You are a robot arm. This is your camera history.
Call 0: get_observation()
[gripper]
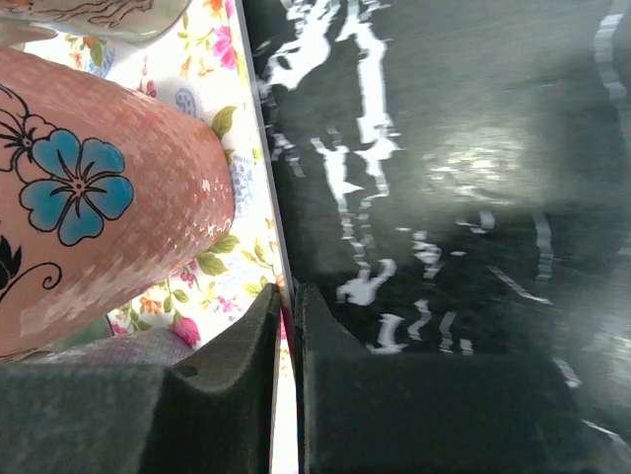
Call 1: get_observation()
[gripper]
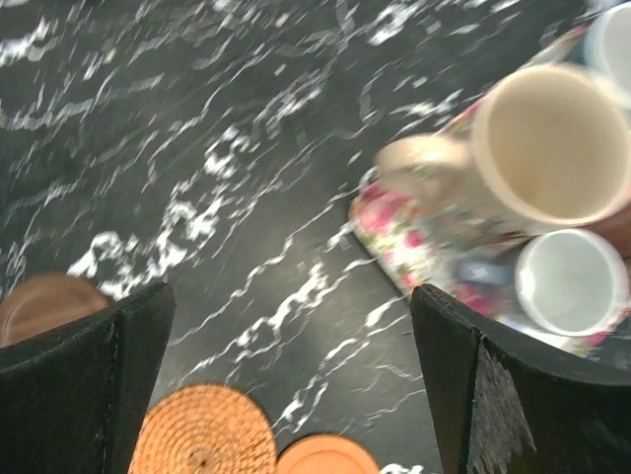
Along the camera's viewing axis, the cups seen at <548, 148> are 0.269 metres out.
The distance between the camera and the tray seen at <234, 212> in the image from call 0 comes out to 0.157 metres.
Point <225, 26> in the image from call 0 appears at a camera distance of 0.148 metres.
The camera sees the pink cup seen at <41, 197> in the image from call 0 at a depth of 0.080 metres.
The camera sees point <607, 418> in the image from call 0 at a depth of 0.113 metres.
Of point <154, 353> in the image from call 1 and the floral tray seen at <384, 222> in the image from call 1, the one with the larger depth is the floral tray seen at <384, 222> in the image from call 1.
